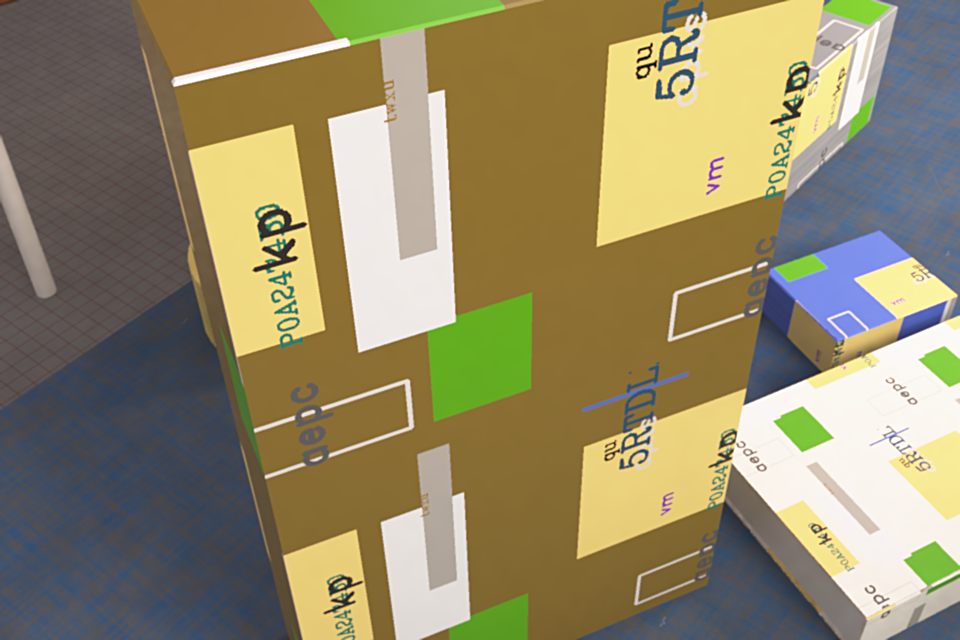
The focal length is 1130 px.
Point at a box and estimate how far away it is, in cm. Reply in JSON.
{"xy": [854, 300], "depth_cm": 63.7}
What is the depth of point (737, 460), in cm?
55.3
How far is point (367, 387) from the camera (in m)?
0.355
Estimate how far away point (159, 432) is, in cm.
61.4
